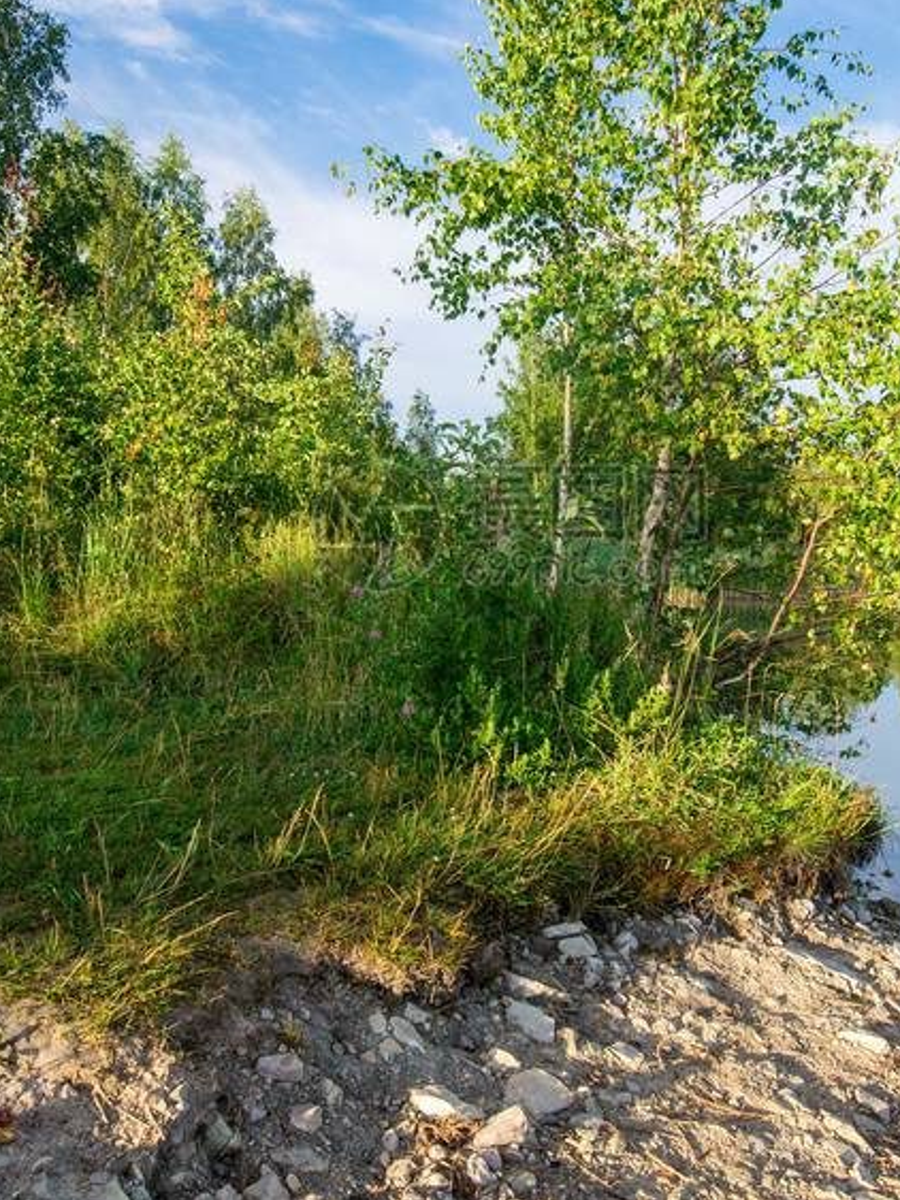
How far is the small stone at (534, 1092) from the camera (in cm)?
311.7
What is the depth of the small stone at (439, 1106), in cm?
297.5
